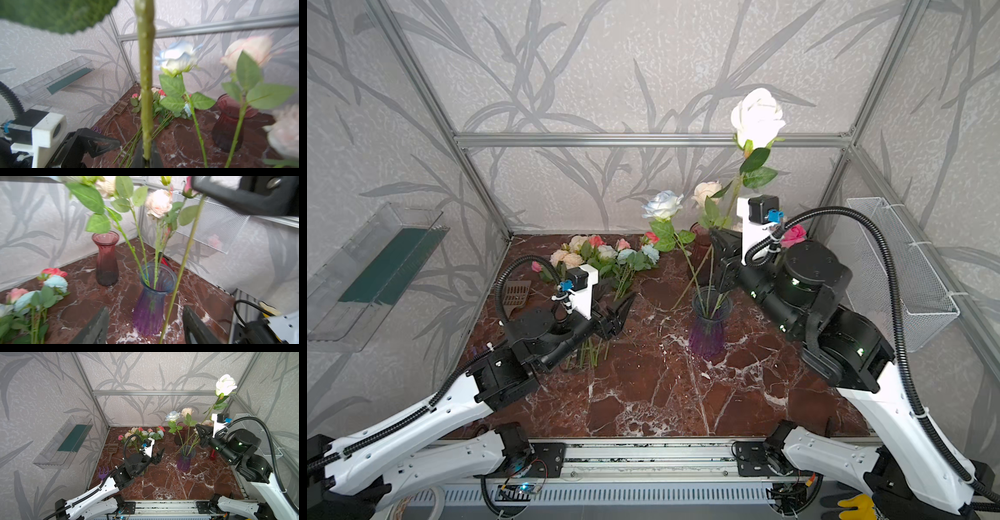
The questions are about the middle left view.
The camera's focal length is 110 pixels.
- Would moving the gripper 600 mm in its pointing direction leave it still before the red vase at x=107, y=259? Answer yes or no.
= no
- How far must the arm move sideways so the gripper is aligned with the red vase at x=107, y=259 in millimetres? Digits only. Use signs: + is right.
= -147
